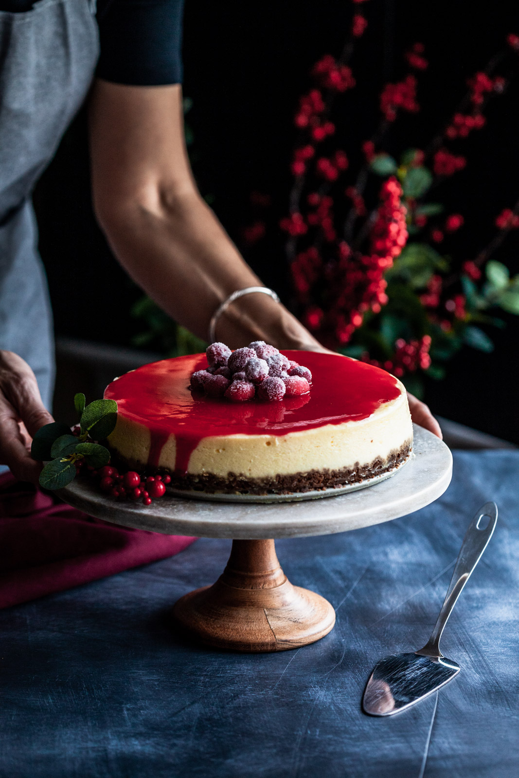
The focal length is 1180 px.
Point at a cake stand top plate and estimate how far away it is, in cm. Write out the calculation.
Location: (281, 515)
Endpoints: (63, 500), (450, 481)
Size in pixels = √((450 − 63)² + (500 − 481)²) = 387 px
Real size ≈ 27.7 cm
Distance from the camera = focal length × real size / size in pixels = 1180 × 27.7 / 387 = 84.5 cm
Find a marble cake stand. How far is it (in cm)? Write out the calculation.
Location: (254, 557)
Endpoints: (70, 504), (447, 486)
Size in pixels = √((447 − 70)² + (504 − 486)²) = 377 px
Real size ≈ 28.7 cm
Distance from the camera = focal length × real size / size in pixels = 1180 × 28.7 / 377 = 89.8 cm
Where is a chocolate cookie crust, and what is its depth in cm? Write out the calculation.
Location: (293, 480)
Endpoints: (174, 487), (408, 457)
Size in pixels = √((408 − 174)² + (487 − 457)²) = 236 px
Real size ≈ 17.6 cm
Distance from the camera = focal length × real size / size in pixels = 1180 × 17.6 / 236 = 88.0 cm
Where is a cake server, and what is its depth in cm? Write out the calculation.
Location: (428, 660)
Endpoints: (386, 714), (496, 505)
Size in pixels = √((496 − 386)² + (714 − 505)²) = 236 px
Real size ≈ 17.4 cm
Distance from the camera = focal length × real size / size in pixels = 1180 × 17.4 / 236 = 87.0 cm
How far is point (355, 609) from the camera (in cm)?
96.8
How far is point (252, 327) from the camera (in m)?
1.14
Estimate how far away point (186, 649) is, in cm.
90.0
